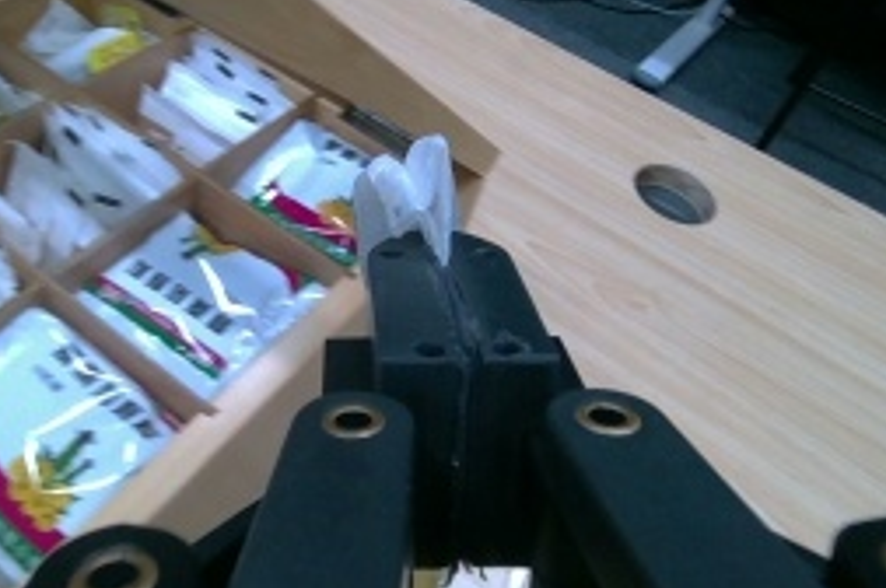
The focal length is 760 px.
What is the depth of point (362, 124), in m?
0.320
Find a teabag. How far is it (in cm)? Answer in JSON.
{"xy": [194, 299], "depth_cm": 25.0}
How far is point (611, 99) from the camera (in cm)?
49.4
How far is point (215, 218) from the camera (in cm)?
28.4
